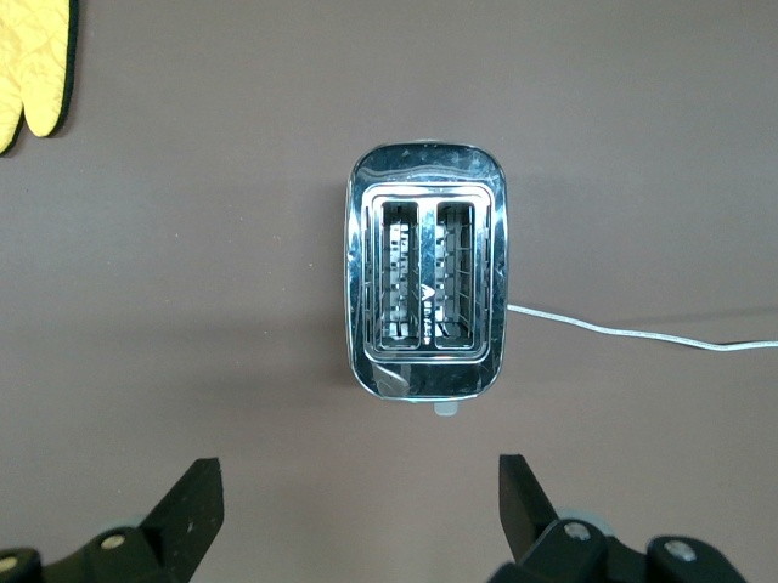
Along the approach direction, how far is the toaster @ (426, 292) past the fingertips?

Approximately 28.5 cm.

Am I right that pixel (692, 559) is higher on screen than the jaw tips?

Nope.

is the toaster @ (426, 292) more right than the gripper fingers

Yep.

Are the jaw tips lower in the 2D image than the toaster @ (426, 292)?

Yep.

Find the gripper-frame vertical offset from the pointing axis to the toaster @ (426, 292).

Up 2.8 cm.

